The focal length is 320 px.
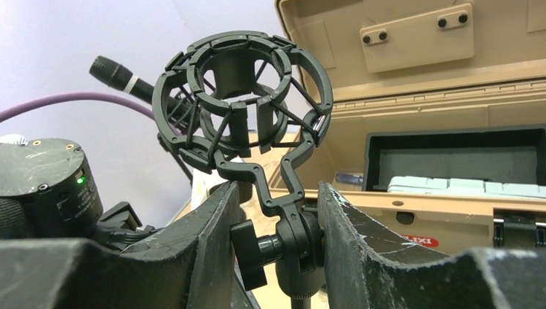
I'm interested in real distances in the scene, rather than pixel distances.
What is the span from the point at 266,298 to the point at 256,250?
502mm

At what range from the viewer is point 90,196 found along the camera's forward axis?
0.21 m

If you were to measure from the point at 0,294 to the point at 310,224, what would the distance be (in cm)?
9.6

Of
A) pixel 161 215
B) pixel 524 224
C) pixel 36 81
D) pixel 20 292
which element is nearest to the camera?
pixel 20 292

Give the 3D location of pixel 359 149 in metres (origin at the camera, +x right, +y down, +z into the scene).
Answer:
(0.180, -0.011, 0.654)

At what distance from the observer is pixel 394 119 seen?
57.0cm

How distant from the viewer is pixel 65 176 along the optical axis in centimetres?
19.3

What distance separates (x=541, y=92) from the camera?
1.454ft

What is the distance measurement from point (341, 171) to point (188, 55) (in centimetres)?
59.8

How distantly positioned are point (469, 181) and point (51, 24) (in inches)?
33.62

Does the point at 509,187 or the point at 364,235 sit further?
the point at 509,187

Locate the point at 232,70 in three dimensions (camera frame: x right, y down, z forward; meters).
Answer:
(-0.022, -0.046, 0.174)

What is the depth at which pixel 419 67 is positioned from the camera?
0.54m

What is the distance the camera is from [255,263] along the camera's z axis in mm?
114

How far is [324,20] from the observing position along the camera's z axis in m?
0.58

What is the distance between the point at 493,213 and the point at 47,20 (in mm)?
883

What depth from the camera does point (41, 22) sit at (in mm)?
676

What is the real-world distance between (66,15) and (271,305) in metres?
0.75

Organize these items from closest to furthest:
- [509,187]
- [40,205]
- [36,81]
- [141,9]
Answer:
[40,205], [509,187], [36,81], [141,9]

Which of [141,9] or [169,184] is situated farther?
[169,184]

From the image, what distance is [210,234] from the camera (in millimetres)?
86

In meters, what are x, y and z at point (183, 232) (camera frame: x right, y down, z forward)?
(-0.024, 0.021, 0.086)

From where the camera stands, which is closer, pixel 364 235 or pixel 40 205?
pixel 364 235
